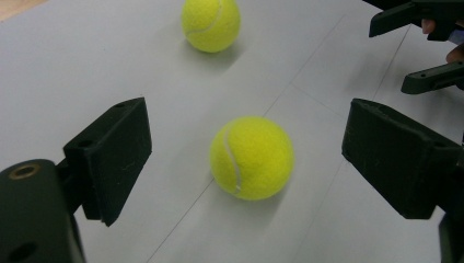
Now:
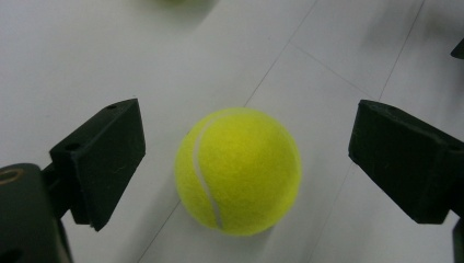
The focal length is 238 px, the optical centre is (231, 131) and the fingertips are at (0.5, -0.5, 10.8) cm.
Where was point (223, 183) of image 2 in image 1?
[243, 152]
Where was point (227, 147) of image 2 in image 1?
[245, 132]
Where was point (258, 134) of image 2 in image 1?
[266, 127]
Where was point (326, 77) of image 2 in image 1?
[318, 108]
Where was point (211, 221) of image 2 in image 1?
[233, 181]
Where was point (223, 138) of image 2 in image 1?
[243, 128]
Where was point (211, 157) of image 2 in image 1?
[235, 138]
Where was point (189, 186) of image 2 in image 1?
[220, 157]
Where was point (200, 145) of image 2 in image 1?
[228, 133]
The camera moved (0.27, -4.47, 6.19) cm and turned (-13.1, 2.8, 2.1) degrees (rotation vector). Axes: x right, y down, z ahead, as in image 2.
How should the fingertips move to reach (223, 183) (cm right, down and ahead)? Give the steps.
In image 1: (243, 152)
Lens distortion: small
Corrected for the turn = (243, 152) rotated by (13.1, -2.8, -2.1) degrees = (231, 97)
Disparity in y = 97 - 183 = -86 px
Pixels from centre = 97 - 131 = -34 px
Depth = (focal length * move down - pixels from centre * move ahead) / disparity = (238 * (-4.47) - (-34) * 6.19) / (-86) = (-1063.86 - (-210.46)) / (-86) = -853.4 / (-86) = 9.9 cm
Right of the camera = (x - centre x) * depth / focal length = (223 - 231) * 9.9 / 238 = -0.3 cm
Down from the camera = (y - centre y) * depth / focal length = (183 - 131) * 9.9 / 238 = 2.2 cm
From the fingertips = (right, down, depth) - fingertips = (-0.3, 2.2, 9.9) - (0.5, -0.5, 10.8) = (-0.8, 2.7, -0.9) cm
Is that point where the fingertips would close? no
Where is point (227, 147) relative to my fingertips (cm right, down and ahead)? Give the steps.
In image 1: (245, 132)
Lens distortion: small
Corrected for the turn = (245, 132) rotated by (13.1, -2.8, -2.1) degrees = (233, 76)
Disparity in y = 76 - 147 = -71 px
Pixels from centre = 76 - 131 = -55 px
Depth = (focal length * move down - pixels from centre * move ahead) / disparity = (238 * (-4.47) - (-55) * 6.19) / (-71) = (-1063.86 - (-340.45)) / (-71) = -723.41 / (-71) = 10.2 cm
Right of the camera = (x - centre x) * depth / focal length = (227 - 231) * 10.2 / 238 = -0.2 cm
Down from the camera = (y - centre y) * depth / focal length = (147 - 131) * 10.2 / 238 = 0.7 cm
From the fingertips = (right, down, depth) - fingertips = (-0.2, 0.7, 10.2) - (0.5, -0.5, 10.8) = (-0.7, 1.2, -0.6) cm
Is that point where the fingertips would close? yes
